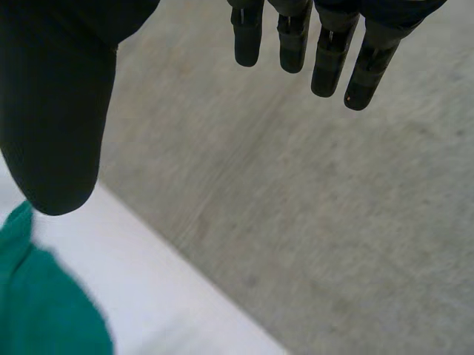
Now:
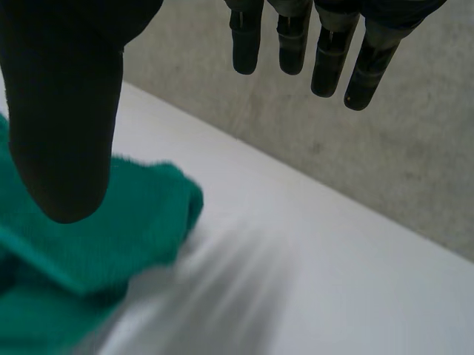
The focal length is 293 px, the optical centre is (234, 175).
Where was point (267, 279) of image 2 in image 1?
out of view
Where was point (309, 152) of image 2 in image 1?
[244, 284]
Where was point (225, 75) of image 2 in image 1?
[181, 190]
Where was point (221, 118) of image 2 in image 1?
[167, 229]
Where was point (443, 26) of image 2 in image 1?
[369, 202]
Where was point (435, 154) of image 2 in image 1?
[357, 313]
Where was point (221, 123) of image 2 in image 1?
[167, 234]
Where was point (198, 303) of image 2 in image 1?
out of view
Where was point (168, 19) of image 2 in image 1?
[141, 128]
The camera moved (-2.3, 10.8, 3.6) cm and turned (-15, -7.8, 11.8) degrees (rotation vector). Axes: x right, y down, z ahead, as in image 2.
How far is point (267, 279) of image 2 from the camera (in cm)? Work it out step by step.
Match in image 1: out of view, so can't triangulate
Estimated depth ≈ 41.3 cm
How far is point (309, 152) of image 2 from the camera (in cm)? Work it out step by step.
Match in image 1: (244, 284)
Lens distortion: small
Without the rotation = (244, 284) rotated by (15, 7.8, -11.8) degrees = (296, 196)
Disparity in y = 196 - 152 = 44 px
Pixels from centre = 196 - 175 = 21 px
Depth = (focal length × move down - pixels from centre × move ahead) / disparity = (293 × 10.8 - 21 × 3.6) / 44 = (3164.4 - 75.6) / 44 = 3088.8 / 44 = 70.2 cm
